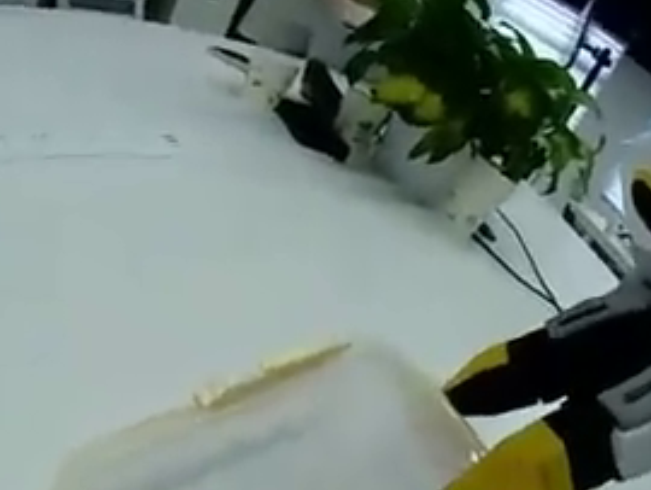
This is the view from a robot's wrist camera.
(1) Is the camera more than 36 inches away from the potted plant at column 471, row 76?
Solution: No.
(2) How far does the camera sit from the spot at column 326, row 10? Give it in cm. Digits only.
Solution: 140.1
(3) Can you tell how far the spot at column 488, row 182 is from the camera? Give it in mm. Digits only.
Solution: 659
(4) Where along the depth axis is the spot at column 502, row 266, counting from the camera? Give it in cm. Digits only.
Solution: 72.8
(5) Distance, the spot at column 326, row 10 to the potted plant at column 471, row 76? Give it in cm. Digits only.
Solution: 93.0
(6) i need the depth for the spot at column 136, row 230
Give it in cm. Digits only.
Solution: 32.6
